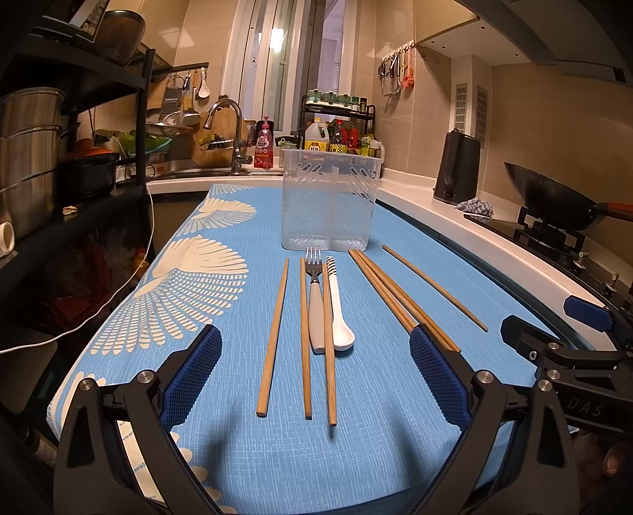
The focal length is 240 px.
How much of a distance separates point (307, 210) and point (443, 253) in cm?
27.2

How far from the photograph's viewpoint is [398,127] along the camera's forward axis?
39.15 inches

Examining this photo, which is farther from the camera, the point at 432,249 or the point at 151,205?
the point at 151,205

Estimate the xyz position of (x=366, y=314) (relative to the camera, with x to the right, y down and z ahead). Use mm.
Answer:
(50, 59, 243)

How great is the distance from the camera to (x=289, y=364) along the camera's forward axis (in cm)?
17.8

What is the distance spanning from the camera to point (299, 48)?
43.02 inches

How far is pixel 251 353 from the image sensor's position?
0.183 meters

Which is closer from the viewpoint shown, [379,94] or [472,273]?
[472,273]

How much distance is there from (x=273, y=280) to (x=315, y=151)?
0.187 meters

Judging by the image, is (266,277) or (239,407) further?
(266,277)

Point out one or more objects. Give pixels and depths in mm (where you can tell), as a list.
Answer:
- fork (315, 300): 246 mm
- blue patterned cloth (205, 277): 279 mm
- white spoon (338, 312): 235 mm
- clear two-compartment plastic holder (328, 202)
- single chopstick (432, 283): 308 mm

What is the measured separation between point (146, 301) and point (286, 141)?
1.264m

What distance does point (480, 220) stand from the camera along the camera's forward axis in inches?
19.58

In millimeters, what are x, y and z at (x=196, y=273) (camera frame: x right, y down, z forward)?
(-154, 20, 283)

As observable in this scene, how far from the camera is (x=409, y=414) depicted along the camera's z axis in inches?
5.31

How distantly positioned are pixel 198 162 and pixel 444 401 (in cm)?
139.7

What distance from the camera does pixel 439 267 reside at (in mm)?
363

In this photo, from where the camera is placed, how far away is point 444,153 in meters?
0.684
